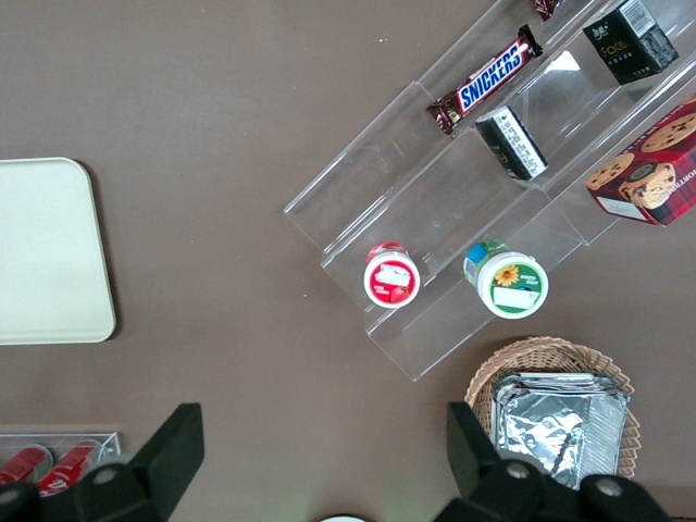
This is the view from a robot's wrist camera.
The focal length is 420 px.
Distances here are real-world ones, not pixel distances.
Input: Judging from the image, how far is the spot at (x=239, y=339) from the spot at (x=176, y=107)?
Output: 33.2 centimeters
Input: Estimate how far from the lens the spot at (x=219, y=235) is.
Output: 58.3 centimeters
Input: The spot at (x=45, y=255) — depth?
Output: 59.6 centimeters
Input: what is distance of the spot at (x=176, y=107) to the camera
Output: 54.7 centimeters
